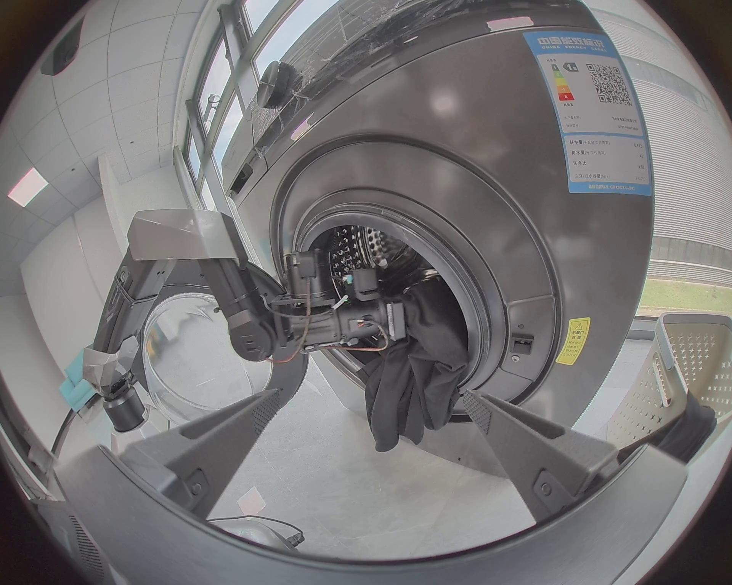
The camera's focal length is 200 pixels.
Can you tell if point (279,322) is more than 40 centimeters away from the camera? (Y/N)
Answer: N
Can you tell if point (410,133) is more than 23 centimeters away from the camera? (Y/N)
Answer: N
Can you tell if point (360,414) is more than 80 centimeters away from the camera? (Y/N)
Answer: N
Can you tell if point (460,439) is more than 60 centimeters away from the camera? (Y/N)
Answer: N
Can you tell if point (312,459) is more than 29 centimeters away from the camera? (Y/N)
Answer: Y
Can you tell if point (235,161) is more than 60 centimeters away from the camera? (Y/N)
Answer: N
